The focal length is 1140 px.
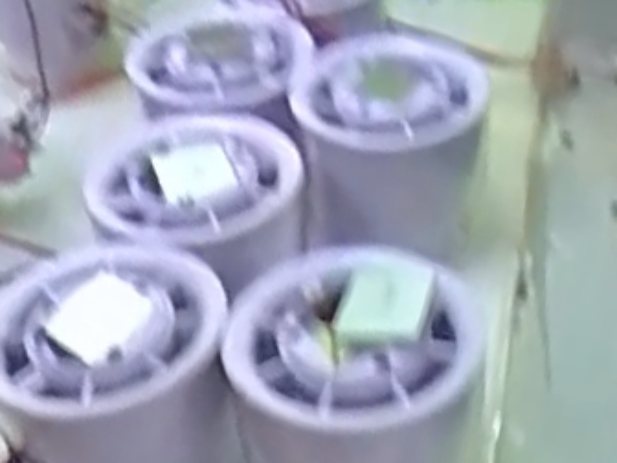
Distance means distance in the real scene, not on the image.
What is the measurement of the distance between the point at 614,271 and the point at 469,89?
0.081 meters

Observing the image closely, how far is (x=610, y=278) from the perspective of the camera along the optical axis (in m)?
0.361

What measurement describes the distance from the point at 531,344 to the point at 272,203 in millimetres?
99

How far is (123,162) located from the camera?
31.9cm

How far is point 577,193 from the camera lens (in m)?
0.394

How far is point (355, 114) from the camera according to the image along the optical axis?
32.7 cm

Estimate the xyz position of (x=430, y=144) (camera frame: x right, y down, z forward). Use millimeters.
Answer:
(34, -24, 314)

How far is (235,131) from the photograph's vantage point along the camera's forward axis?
0.323m

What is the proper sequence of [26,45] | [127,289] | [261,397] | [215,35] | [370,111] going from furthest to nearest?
[26,45] → [215,35] → [370,111] → [127,289] → [261,397]

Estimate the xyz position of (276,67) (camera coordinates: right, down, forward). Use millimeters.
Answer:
(-10, -51, 357)

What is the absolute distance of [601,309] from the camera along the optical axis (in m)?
0.358

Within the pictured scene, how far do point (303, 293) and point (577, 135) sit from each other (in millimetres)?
186

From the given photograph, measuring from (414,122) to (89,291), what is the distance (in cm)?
10.2

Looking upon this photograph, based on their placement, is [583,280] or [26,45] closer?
[583,280]

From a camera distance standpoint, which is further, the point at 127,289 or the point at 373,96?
the point at 373,96

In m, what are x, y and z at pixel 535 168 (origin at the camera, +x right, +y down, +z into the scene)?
(0.079, -0.022, 0.392)

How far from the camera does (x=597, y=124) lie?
16.33 inches

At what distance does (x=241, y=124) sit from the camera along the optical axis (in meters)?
0.323

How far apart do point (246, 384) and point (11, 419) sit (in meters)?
0.053

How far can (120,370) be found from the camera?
0.249 m

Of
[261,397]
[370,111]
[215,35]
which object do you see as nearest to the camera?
[261,397]

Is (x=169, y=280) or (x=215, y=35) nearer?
(x=169, y=280)

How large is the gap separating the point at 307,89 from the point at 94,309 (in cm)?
10.8
